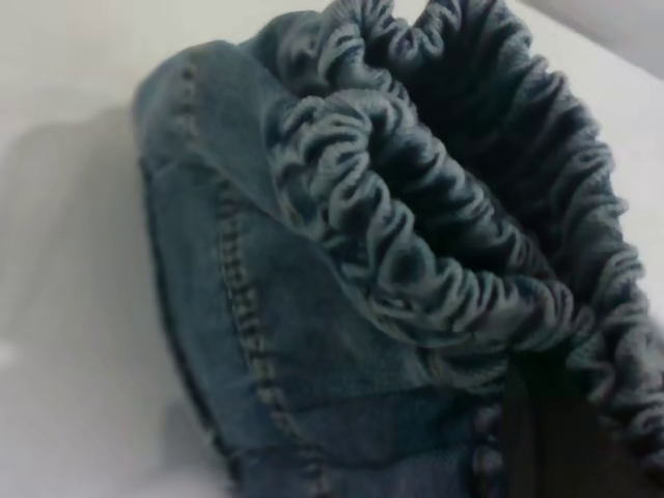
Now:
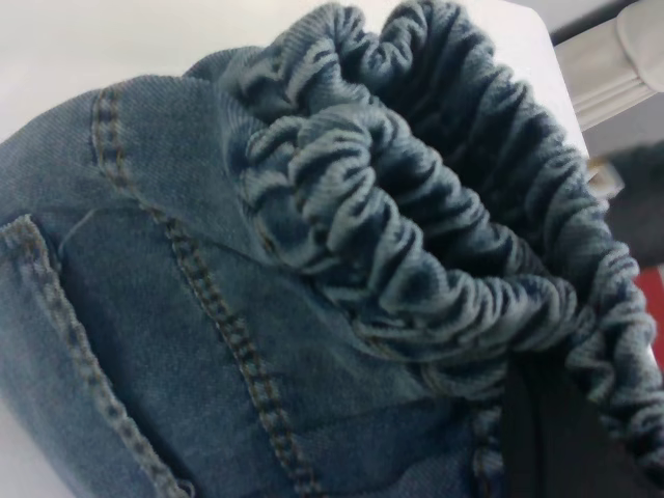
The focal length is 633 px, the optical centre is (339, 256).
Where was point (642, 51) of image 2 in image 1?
out of view
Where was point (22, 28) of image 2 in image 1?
[263, 20]
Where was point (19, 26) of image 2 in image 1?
[261, 18]
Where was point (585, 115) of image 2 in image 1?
out of view
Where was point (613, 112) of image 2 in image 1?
out of view
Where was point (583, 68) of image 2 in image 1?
out of view
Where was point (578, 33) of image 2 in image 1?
out of view
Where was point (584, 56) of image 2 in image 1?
out of view
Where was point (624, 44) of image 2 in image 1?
out of view
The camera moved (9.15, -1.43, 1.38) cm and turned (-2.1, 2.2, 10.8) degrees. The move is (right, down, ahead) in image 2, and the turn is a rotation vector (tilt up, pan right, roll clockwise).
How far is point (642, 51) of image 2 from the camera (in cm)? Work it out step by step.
Same point in image 1: out of view, so can't triangulate
Depth by eye ~ 110.9 cm
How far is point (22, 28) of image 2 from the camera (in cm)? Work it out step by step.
Same point in image 1: (263, 20)
Lens distortion: small
With the camera's turn undone = (263, 20) rotated by (2.1, -2.2, -10.8) degrees = (191, 13)
Disparity in x = 191 - 22 = 169 px
Pixels from centre = 191 - 339 = -148 px
Depth = (focal length * move right - pixels from centre * move ahead) / disparity = (633 * 9.15 - (-148) * 1.38) / 169 = (5791.95 - (-204.24)) / 169 = 5996.19 / 169 = 35.5 cm
